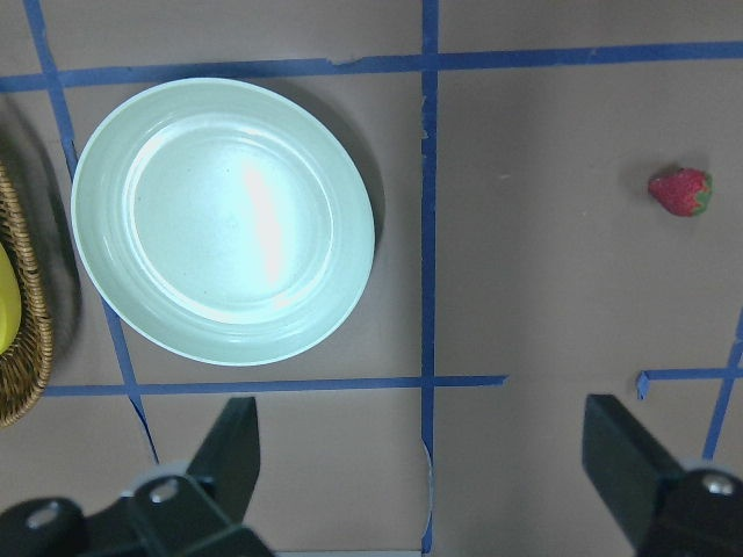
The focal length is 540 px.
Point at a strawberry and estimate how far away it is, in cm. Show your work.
Pixel: (682, 192)
Endpoints: (679, 170), (679, 215)
Size in pixels = 215 − 170 = 45 px
True size ≈ 2.9 cm
Depth = focal length × true size / size in pixels = 540 × 2.9 / 45 = 34.8 cm
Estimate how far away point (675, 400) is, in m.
0.44
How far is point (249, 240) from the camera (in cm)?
37.6
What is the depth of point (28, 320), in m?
0.39
